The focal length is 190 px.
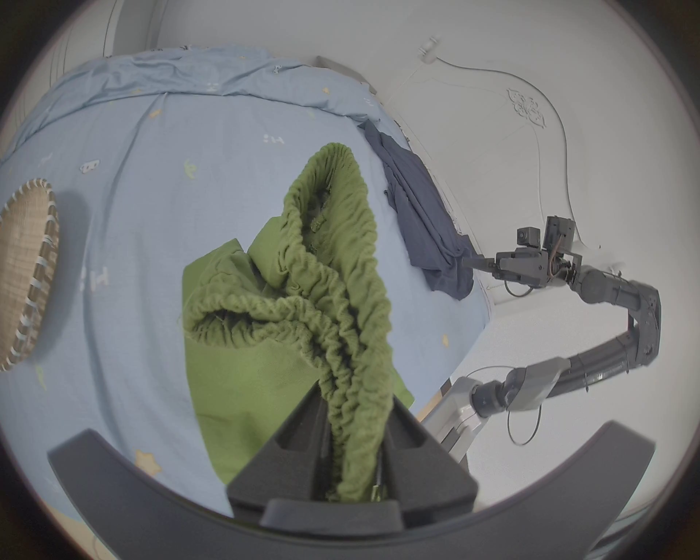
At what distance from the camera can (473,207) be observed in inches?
27.84

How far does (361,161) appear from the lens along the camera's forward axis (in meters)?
0.508

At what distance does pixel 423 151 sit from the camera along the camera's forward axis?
82.0 centimetres

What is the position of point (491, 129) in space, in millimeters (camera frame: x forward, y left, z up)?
(539, -596, 634)

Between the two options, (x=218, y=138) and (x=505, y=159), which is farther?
(x=505, y=159)

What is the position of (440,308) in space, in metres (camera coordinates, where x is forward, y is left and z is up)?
(0.478, -0.244, -0.076)

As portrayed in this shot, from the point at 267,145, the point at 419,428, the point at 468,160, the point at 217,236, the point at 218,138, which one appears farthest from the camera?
the point at 468,160

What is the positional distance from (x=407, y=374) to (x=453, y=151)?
94.0 centimetres

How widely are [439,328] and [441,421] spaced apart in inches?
8.93

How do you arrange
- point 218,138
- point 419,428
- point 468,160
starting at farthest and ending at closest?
point 468,160 > point 218,138 > point 419,428

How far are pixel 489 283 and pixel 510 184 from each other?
426mm

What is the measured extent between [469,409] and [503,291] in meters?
0.549

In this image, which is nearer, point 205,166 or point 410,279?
point 205,166

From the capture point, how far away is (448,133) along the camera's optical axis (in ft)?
2.269

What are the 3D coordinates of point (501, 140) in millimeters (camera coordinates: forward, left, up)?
(526, -619, 570)

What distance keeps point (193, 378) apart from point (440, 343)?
1.621 ft

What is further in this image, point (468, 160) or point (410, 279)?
point (468, 160)

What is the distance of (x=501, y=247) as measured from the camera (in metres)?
0.651

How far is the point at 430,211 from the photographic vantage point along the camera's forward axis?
62.8 centimetres

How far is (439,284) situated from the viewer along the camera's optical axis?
1.642 feet

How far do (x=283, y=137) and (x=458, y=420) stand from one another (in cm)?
80.2

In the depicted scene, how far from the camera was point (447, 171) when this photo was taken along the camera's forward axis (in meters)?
0.759

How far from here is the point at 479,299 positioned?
64.2 centimetres
